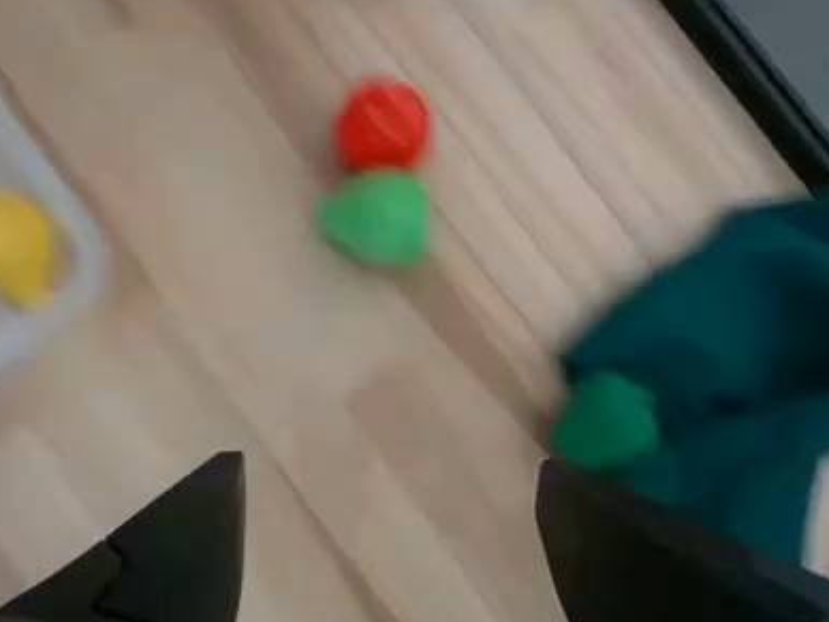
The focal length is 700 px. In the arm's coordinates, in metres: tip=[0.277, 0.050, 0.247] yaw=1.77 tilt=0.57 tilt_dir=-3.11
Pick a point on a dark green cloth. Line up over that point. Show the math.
Dark green cloth: at (765, 338)
Where the gripper would land: (290, 507)
Offset right in the image ≈ 0.271 m
Offset up in the image ≈ 0.095 m
Image right, in the arm's axes = (cos(yaw), sin(yaw)) = (cos(1.77), sin(1.77)) = (-0.198, 0.980)
Image up, in the arm's axes = (-sin(yaw), cos(yaw)) = (-0.980, -0.198)
Move = offset right · image right + offset up · image up = 0.271 · (-0.198, 0.980) + 0.095 · (-0.980, -0.198) = (-0.147, 0.247) m
Goal = tip + move = (0.277, 0.050) + (-0.147, 0.247) = (0.130, 0.297) m
Distance to move = √((-0.147)² + 0.247²) = 0.287 m
Lined up to begin with (within 0.02 m)? 0.287 ≥ 0.02, so no
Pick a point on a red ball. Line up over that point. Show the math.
Red ball: at (385, 116)
Where the gripper would land: (290, 507)
Offset right in the image ≈ 0.046 m
Offset up in the image ≈ 0.204 m
Image right, in the arm's axes = (cos(yaw), sin(yaw)) = (cos(1.77), sin(1.77)) = (-0.198, 0.980)
Image up, in the arm's axes = (-sin(yaw), cos(yaw)) = (-0.980, -0.198)
Move = offset right · image right + offset up · image up = 0.046 · (-0.198, 0.980) + 0.204 · (-0.980, -0.198) = (-0.209, 0.005) m
Goal = tip + move = (0.277, 0.050) + (-0.209, 0.005) = (0.068, 0.055) m
Distance to move = √((-0.209)² + 0.005²) = 0.209 m
Lined up to begin with (within 0.02 m)? 0.209 ≥ 0.02, so no
